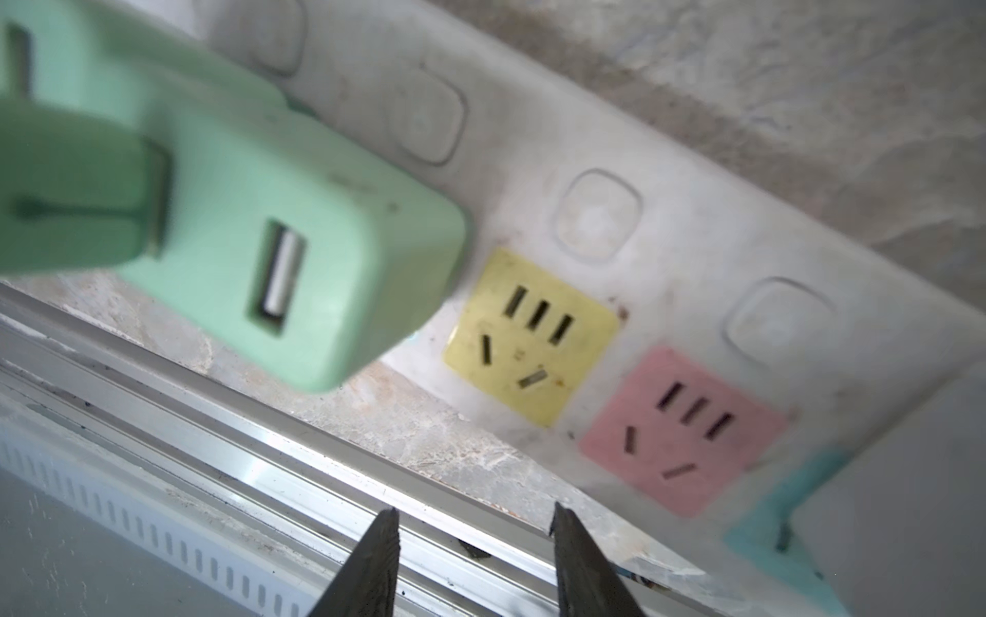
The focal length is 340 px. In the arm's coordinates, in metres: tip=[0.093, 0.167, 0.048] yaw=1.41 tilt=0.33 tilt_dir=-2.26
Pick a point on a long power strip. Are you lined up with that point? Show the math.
Long power strip: at (747, 345)
Spot straight below the gripper: (501, 439)
Offset right in the image ≈ 0.060 m
Offset up in the image ≈ 0.051 m
Image right, in the arm's axes = (cos(yaw), sin(yaw)) = (cos(1.41), sin(1.41)) = (0.160, 0.987)
Image up, in the arm's axes = (-sin(yaw), cos(yaw)) = (-0.987, 0.160)
Move = offset right · image right + offset up · image up = 0.060 · (0.160, 0.987) + 0.051 · (-0.987, 0.160) = (-0.041, 0.067) m
New position = tip + move = (0.093, 0.167) + (-0.041, 0.067) = (0.052, 0.234) m
Distance to move = √((-0.041)² + 0.067²) = 0.079 m
Lined up (within 0.02 m)? 0.079 ≥ 0.02, so no
